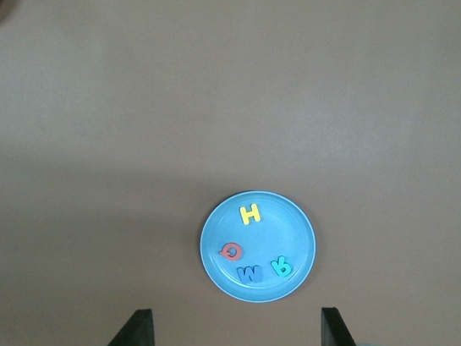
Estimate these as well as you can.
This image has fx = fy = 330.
The gap from the gripper tips to the blue plate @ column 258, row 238 is around 41.3 centimeters.
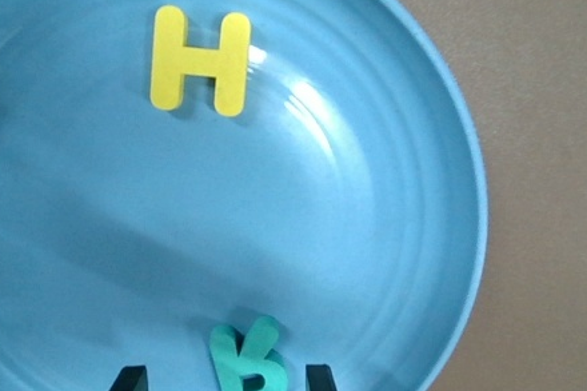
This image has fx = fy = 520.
The gap from the gripper tips to the blue plate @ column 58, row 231 is around 7.8 centimeters.
